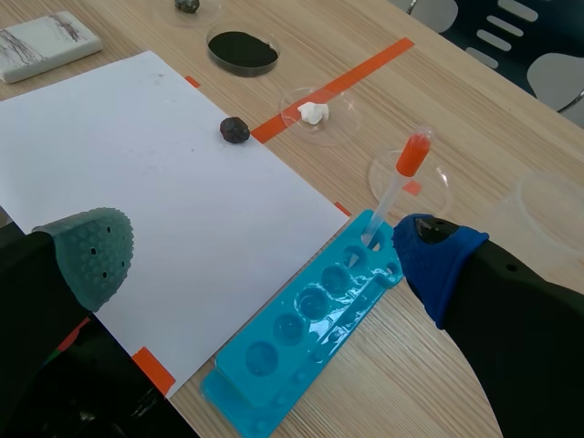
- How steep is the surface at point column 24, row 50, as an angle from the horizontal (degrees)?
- Around 3 deg
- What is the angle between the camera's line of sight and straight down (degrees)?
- Around 32 deg
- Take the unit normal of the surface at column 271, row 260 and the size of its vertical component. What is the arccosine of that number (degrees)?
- Around 1 deg
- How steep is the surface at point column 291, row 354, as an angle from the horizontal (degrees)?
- Around 11 deg
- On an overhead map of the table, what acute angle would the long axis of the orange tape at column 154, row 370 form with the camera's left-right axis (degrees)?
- Around 42 deg
